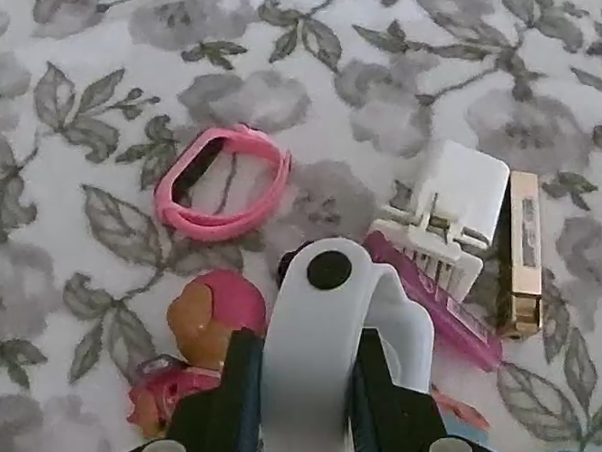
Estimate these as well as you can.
### Estimate the width of the pink watch at (x=210, y=228): is it below 0.9 in? (yes/no)
No.

### Which side of the image should the pink watch at (x=210, y=228) move toward to become horizontally centred?
Right.

